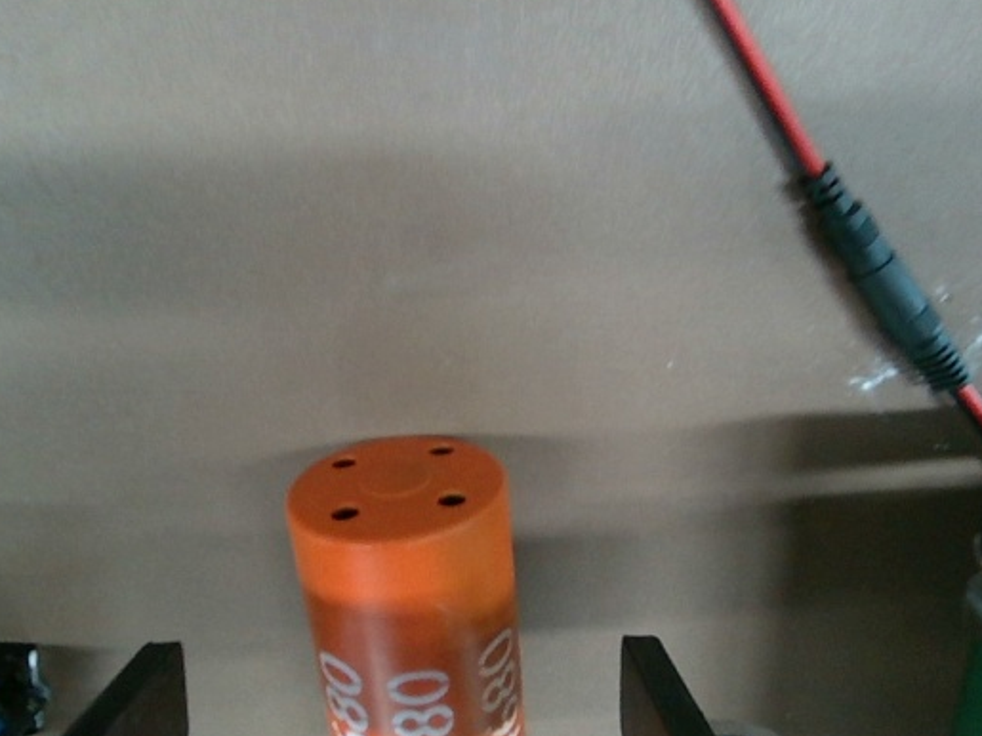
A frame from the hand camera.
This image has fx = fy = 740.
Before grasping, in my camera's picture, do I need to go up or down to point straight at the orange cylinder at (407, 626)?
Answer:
up
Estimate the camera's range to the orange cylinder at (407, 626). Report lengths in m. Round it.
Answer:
roughly 0.14 m
